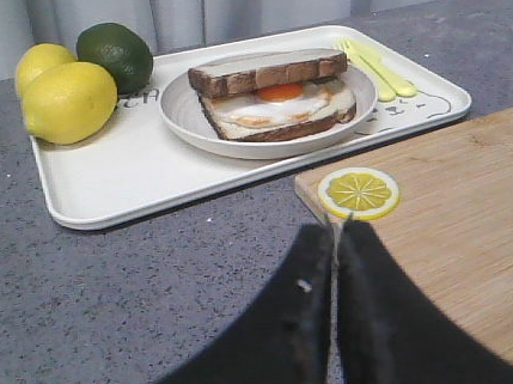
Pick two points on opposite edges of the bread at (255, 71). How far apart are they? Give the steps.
True size ~ 14.6 cm
Edges: (190, 84), (344, 54)
Size in the image = sqrt((344 - 190)**2 + (84 - 54)**2) = 157 px
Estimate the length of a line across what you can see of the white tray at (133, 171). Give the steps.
True size ~ 38.4 cm
Edges: (38, 170), (405, 58)
Size in the image = sqrt((405 - 38)**2 + (170 - 58)**2) = 384 px
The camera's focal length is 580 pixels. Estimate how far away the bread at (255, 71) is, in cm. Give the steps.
Distance from the camera = focal length * true size / size in the image = 580 * 14.6 / 157 = 53.9 cm
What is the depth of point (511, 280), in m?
0.35
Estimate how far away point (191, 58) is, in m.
0.67
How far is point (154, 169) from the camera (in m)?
0.47
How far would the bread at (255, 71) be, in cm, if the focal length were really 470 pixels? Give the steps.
Distance from the camera = focal length * true size / size in the image = 470 * 14.6 / 157 = 43.7 cm
